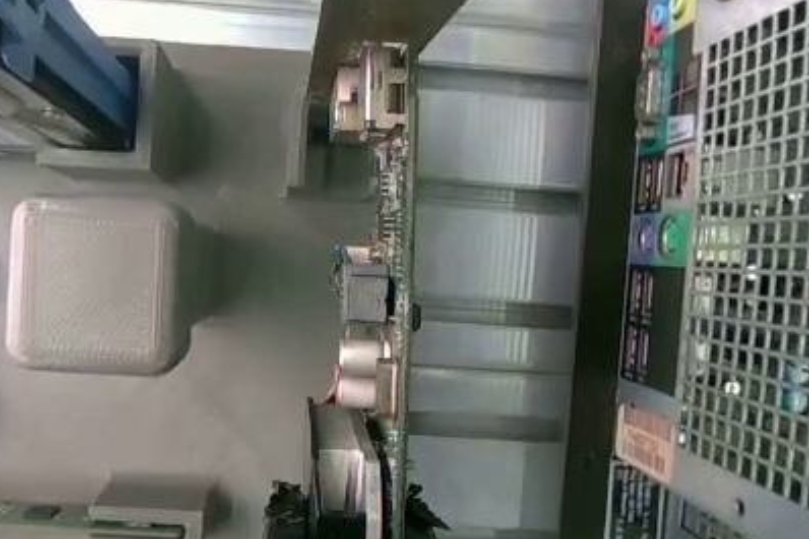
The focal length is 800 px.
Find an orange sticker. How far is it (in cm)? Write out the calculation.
Pixel: (645, 442)
Endpoints: (641, 470), (649, 411)
Apparent span = √((649 - 641)² + (470 - 411)²) = 60 px
True span ≈ 1.8 cm
Distance from the camera = focal length · true span / apparent span = 800 · 1.8 / 60 = 24.0 cm
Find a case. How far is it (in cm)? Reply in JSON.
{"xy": [799, 186], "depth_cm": 17.7}
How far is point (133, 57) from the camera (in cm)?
23.2
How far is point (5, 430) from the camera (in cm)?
27.2
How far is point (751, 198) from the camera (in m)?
0.196
